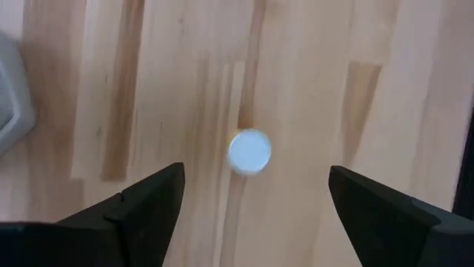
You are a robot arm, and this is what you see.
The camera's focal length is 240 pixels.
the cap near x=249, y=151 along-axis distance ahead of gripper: 0.048 m
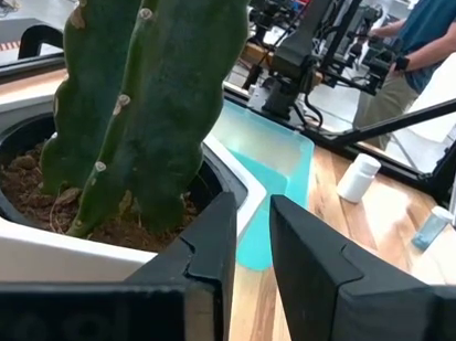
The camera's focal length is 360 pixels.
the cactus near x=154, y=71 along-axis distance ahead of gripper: 0.039 m
